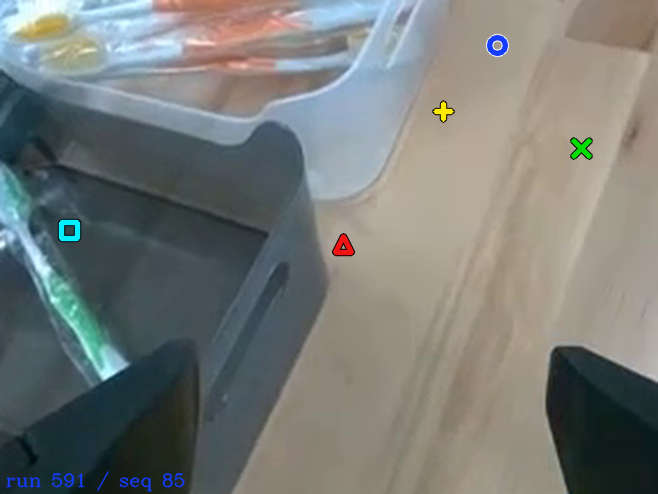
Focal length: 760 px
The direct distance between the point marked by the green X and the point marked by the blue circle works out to 68 mm.
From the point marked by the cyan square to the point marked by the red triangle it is 130 mm.
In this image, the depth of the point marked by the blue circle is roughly 352 mm.
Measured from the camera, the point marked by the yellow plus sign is 341 mm away.
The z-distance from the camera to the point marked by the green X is 318 mm.
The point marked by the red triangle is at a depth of 321 mm.
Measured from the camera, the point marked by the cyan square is 349 mm away.
